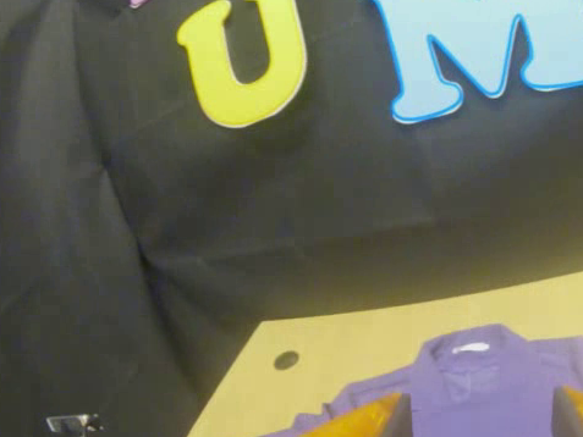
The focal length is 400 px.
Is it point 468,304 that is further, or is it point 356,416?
point 468,304

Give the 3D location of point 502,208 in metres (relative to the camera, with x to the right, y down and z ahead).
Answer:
(0.325, -0.019, 0.545)

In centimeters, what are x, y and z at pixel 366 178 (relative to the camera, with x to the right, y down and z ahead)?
(12.2, -7.4, 63.9)

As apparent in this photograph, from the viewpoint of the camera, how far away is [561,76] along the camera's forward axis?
0.41 metres

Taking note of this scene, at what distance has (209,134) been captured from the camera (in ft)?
2.52

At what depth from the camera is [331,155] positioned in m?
0.65

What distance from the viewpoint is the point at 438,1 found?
1.534 ft

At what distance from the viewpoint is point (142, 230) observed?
978 millimetres

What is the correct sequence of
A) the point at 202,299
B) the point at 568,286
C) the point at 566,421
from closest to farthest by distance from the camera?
the point at 566,421 → the point at 568,286 → the point at 202,299

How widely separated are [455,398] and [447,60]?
53.7cm

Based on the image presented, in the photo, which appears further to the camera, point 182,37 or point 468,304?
point 182,37

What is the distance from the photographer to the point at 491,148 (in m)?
0.51

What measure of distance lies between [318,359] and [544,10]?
726 millimetres

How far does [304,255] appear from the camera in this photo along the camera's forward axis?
76.6 centimetres

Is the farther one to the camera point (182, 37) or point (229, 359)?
point (229, 359)

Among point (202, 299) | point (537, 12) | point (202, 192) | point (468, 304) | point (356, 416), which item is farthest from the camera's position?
point (202, 299)

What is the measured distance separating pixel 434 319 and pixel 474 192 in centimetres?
25.8

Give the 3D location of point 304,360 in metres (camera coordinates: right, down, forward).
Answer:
(0.006, 0.283, 0.671)

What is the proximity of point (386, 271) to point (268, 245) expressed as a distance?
0.817 feet

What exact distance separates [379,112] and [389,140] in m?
0.05

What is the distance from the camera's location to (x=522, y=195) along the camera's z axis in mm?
522

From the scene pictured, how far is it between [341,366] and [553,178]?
485 millimetres

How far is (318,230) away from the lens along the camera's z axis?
2.385ft
